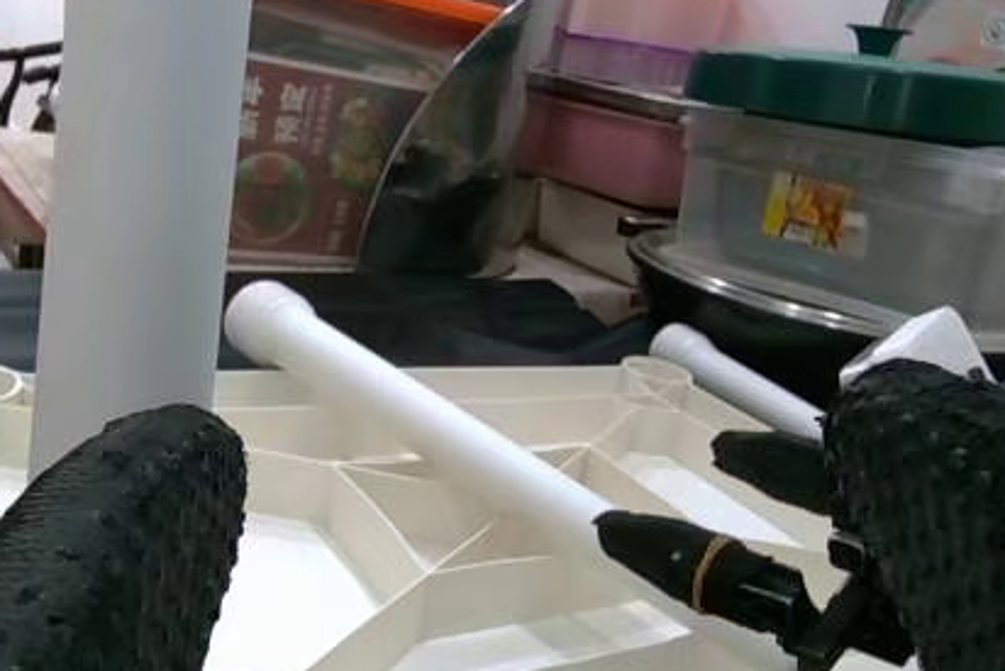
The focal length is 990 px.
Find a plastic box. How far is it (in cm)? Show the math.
Position in the image: (889, 223)
Opposite edges: (895, 308), (922, 142)
Span in pixels = √((922 - 895)² + (308 - 142)²) = 168 px
Real span ≈ 13.6 cm
Distance = focal length · real span / span in pixels = 990 · 13.6 / 168 = 80.1 cm
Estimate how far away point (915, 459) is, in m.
0.085
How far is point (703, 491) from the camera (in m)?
0.611
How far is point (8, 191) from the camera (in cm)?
108.7
